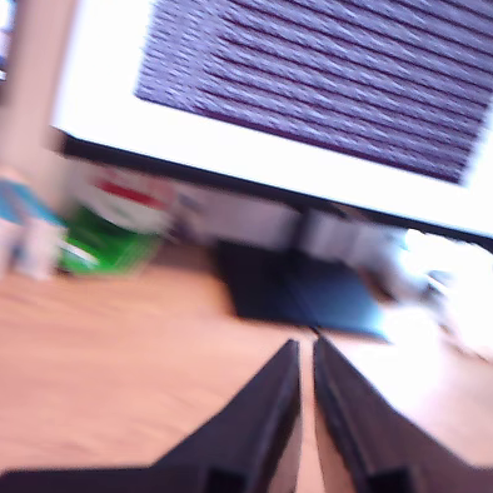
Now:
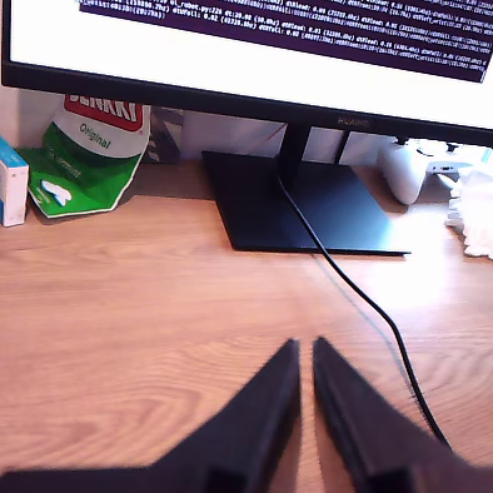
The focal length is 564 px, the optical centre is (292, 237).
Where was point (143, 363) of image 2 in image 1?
[137, 401]
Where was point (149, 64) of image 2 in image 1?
[178, 148]
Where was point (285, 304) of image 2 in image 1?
hidden
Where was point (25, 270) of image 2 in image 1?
[44, 314]
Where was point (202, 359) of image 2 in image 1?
[192, 405]
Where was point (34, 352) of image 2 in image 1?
[41, 378]
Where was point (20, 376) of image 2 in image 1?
[25, 396]
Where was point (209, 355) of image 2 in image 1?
[200, 403]
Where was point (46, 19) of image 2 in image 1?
[99, 104]
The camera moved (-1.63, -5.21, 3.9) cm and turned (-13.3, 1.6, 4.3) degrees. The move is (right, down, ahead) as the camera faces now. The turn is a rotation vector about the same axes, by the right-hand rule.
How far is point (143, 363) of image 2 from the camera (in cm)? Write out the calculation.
Match in image 1: (137, 401)
Lens distortion: small
Without the rotation = (137, 401) rotated by (13.3, -1.6, -4.3) degrees = (134, 278)
Disparity in y = 278 - 363 = -85 px
Pixels from centre = 278 - 237 = 41 px
Depth = (focal length * move down - pixels from centre * move ahead) / disparity = (564 * (-5.21) - 41 * 3.9) / (-85) = (-2938.44 - 159.9) / (-85) = -3098.34 / (-85) = 36.5 cm
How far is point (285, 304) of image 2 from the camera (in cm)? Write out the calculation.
Match in image 1: hidden, so can't triangulate
Depth by eye ~ 44.9 cm
